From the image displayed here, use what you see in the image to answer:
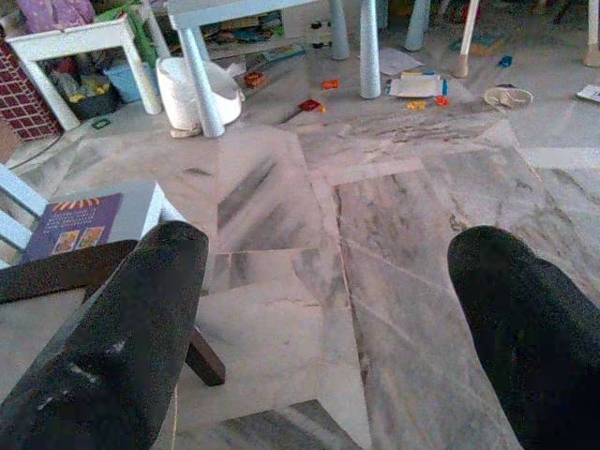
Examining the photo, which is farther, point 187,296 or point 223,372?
point 223,372

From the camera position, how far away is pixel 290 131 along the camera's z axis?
4.775 ft

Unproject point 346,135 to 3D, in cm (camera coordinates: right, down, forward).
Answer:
(14.9, -33.3, 139.2)

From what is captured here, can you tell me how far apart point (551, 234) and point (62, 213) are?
1.187 meters

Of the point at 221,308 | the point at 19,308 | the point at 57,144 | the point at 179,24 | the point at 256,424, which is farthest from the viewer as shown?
the point at 57,144

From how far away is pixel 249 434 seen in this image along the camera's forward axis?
2.456 ft

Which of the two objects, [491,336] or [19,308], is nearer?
[491,336]

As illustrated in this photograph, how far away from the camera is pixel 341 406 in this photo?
0.762 meters

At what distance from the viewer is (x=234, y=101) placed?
153.1cm

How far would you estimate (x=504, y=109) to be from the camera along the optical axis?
1399mm

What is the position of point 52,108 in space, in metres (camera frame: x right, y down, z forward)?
(-1.081, -0.508, 1.617)

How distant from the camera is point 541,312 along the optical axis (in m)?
0.067

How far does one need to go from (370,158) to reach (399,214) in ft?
0.903

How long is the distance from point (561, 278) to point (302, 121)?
148.1cm

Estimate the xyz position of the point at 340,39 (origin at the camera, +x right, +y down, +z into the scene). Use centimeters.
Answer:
(16.6, -88.0, 178.7)

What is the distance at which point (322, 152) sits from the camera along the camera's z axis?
1339 mm

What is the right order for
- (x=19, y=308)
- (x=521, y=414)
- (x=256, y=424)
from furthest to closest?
1. (x=256, y=424)
2. (x=19, y=308)
3. (x=521, y=414)

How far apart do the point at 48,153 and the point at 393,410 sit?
162.5cm

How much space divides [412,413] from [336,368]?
6.71 inches

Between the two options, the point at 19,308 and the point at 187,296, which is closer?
the point at 187,296

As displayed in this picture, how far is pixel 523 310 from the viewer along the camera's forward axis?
7.0cm

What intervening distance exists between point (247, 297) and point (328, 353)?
9.87 inches

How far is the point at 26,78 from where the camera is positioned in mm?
1530
